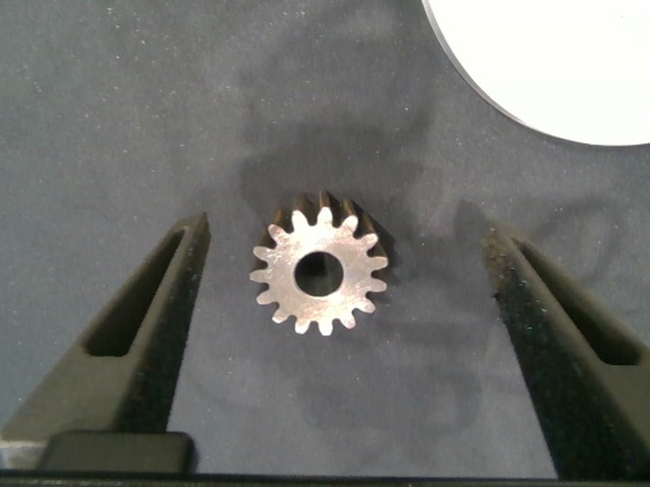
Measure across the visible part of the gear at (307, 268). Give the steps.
Physical size ≈ 4.0 cm
Endpoints: (260, 282), (381, 247)
Size in the image = √((381 - 260)² + (282 - 247)²) = 126 px
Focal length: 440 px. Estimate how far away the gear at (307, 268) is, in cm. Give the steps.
Distance = focal length × physical size / size in the image = 440 × 4.0 / 126 = 14.0 cm
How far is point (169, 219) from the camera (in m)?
0.15
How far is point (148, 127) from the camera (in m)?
0.14
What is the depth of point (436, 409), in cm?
18.1
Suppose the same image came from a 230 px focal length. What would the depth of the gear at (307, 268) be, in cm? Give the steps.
Distance = focal length × physical size / size in the image = 230 × 4.0 / 126 = 7.3 cm
